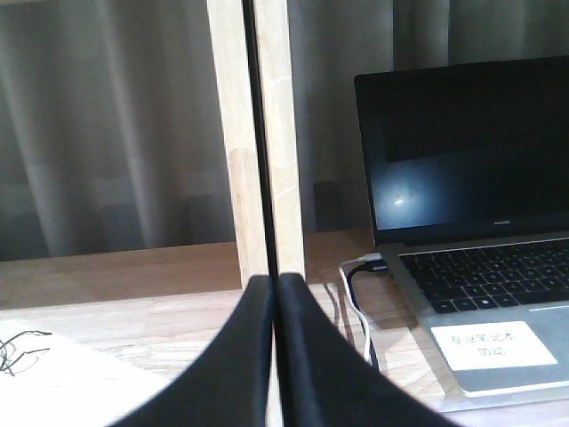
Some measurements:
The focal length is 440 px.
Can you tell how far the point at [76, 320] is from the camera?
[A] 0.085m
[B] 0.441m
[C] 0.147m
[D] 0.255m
B
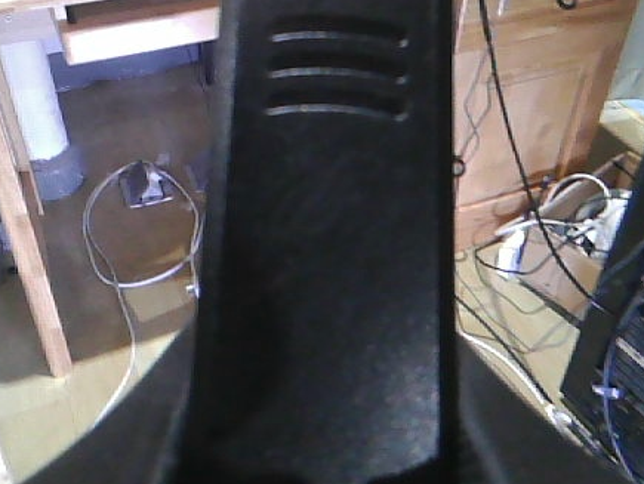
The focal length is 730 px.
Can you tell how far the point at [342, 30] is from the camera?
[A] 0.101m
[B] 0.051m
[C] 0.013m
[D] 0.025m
A
